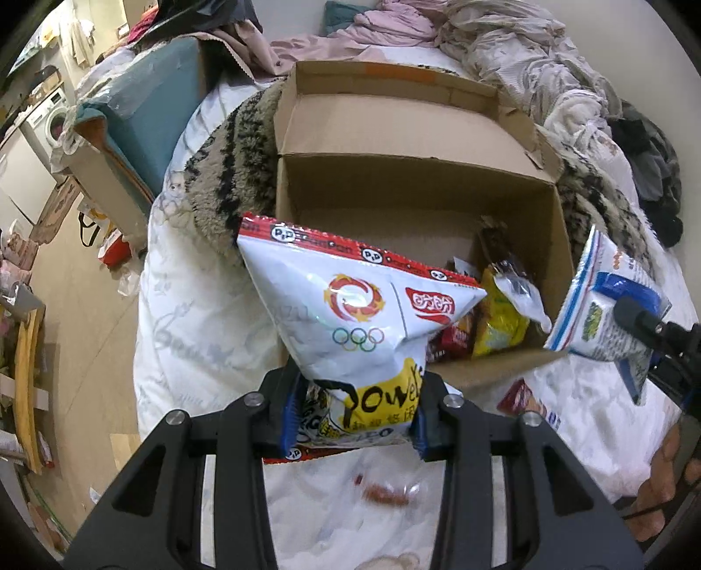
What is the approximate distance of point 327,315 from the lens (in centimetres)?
7.8

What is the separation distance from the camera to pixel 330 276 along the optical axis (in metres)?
0.08

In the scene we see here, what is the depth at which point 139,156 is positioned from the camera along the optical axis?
0.29 m

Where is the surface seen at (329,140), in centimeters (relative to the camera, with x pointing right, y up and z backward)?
(-1.9, 11.6, -20.2)

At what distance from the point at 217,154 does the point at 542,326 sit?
0.43 m

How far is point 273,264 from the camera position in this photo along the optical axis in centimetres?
8.0

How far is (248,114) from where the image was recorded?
252 millimetres

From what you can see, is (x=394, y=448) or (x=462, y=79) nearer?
(x=394, y=448)

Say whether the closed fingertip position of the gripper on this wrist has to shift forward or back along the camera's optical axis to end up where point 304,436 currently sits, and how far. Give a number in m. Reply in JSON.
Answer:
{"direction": "back", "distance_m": 0.045}

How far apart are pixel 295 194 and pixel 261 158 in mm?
58

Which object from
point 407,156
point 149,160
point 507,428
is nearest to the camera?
point 507,428

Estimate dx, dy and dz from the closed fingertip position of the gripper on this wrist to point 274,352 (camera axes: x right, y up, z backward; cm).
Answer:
(-8.0, -3.8, -13.3)

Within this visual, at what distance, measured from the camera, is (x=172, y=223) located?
13.41 inches

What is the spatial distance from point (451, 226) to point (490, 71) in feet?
2.05

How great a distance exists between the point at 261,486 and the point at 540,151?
1.202 feet

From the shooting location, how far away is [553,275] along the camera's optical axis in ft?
0.77

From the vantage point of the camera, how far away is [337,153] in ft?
0.63

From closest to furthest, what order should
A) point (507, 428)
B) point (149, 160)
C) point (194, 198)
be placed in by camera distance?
point (507, 428) → point (194, 198) → point (149, 160)

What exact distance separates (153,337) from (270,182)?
23.0 centimetres

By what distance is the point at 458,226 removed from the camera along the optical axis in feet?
1.00

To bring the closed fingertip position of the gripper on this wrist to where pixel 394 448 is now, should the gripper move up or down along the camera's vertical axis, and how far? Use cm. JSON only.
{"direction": "down", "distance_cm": 13.1}

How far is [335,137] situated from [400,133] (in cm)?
6.2

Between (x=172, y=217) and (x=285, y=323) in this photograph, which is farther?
(x=172, y=217)

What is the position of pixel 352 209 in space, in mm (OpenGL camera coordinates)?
(0, 80, -296)

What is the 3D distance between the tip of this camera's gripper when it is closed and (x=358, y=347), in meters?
0.06

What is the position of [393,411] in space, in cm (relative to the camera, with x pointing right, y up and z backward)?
(1.3, -4.1, -7.8)

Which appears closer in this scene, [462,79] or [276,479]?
[276,479]
